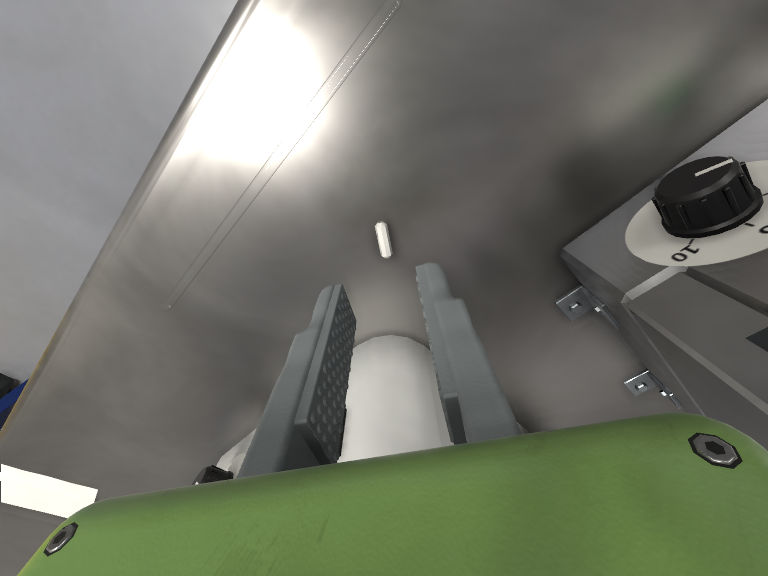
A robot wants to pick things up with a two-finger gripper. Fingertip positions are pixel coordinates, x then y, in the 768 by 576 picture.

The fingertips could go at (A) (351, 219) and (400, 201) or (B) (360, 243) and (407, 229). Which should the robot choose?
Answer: B

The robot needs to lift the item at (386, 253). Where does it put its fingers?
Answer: [[362, 245], [406, 232]]

